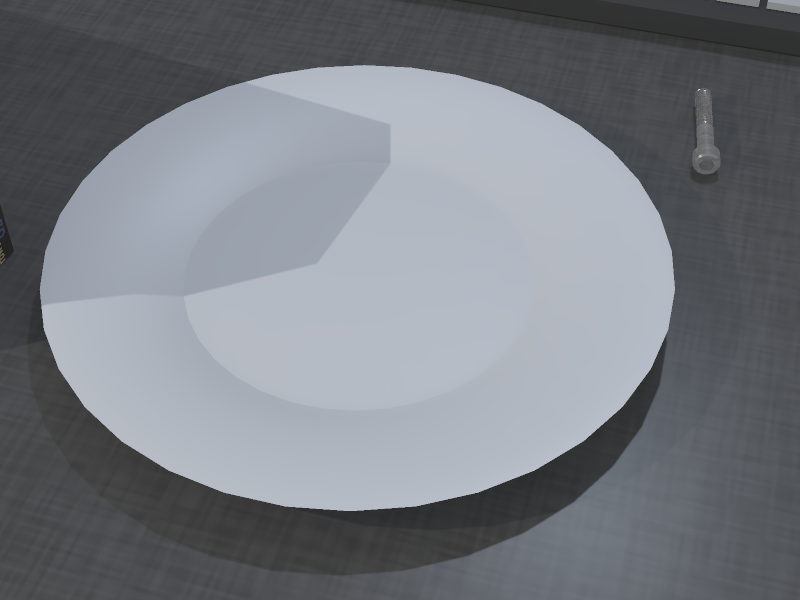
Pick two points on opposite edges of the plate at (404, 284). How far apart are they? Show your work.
Real size ≈ 19.1 cm
Opposite edges: (42, 310), (672, 265)
Size in pixels = √((672 − 42)² + (310 − 265)²) = 632 px
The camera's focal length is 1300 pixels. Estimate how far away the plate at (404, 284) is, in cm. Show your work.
Depth = focal length × real size ÷ size in pixels = 1300 × 19.1 ÷ 632 = 39.3 cm
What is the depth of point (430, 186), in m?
0.440
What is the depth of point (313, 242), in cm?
42.1
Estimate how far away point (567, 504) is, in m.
0.354
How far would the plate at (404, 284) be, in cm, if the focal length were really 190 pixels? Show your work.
Depth = focal length × real size ÷ size in pixels = 190 × 19.1 ÷ 632 = 5.7 cm
